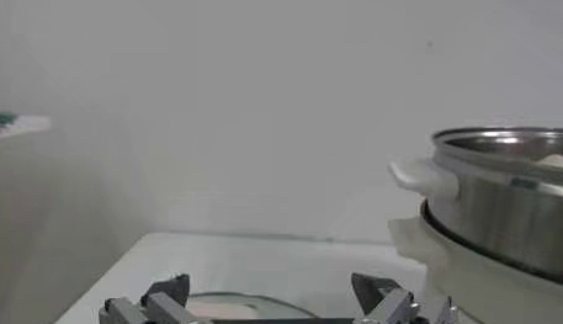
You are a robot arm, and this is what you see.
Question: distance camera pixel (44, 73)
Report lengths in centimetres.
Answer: 65.9 cm

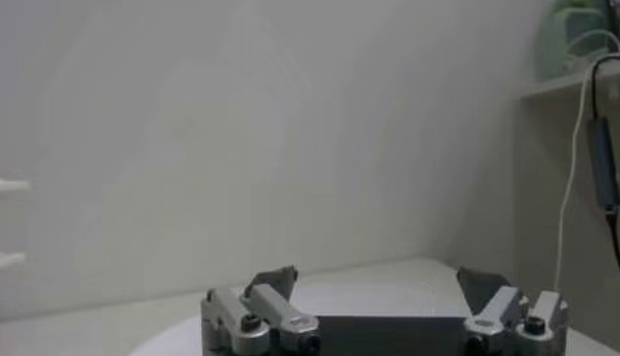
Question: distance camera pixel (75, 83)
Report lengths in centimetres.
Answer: 66.2 cm

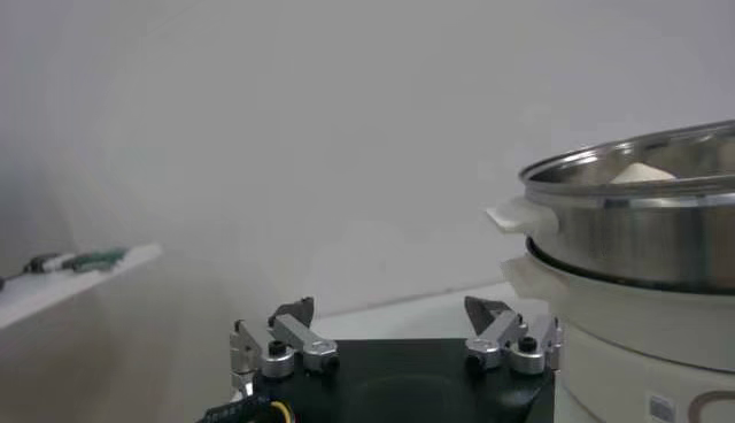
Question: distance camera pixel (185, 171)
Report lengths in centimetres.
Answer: 65.1 cm

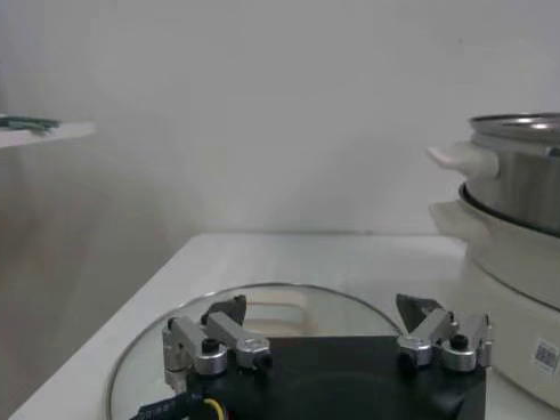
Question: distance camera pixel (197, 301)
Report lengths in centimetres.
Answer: 47.6 cm

